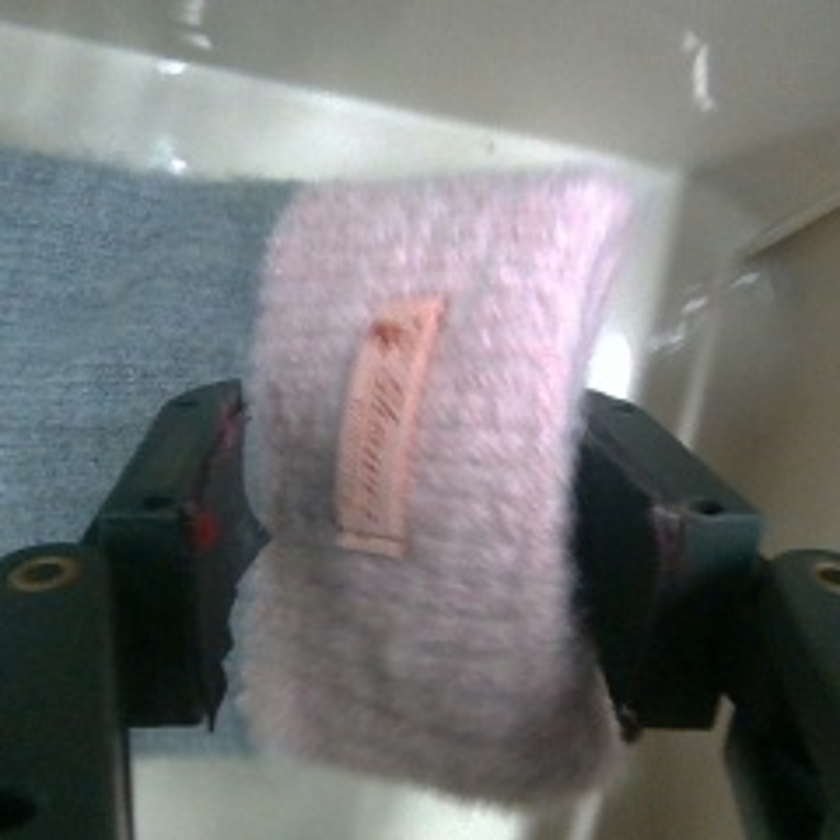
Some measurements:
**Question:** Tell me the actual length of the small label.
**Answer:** 0.030 m.

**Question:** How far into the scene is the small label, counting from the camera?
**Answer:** I'd estimate 0.090 m.

